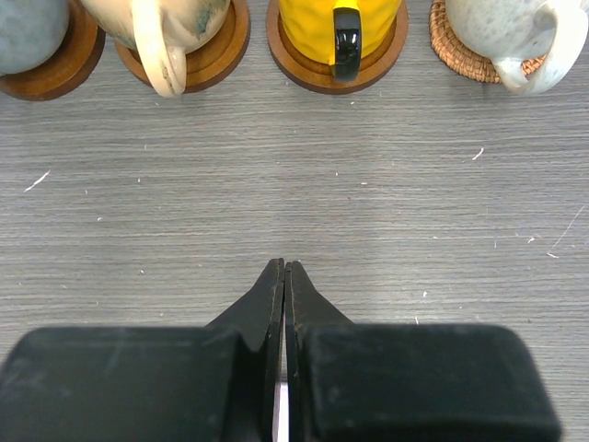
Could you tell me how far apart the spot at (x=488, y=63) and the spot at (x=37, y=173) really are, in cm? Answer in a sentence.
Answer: The direct distance between the spot at (x=488, y=63) and the spot at (x=37, y=173) works out to 36.0 centimeters.
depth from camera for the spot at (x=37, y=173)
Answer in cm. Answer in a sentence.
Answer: From where the picture was taken, the spot at (x=37, y=173) is about 28.4 centimeters away.
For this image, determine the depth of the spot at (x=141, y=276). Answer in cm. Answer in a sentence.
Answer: Seen from the camera, the spot at (x=141, y=276) lies at a depth of 27.0 centimeters.
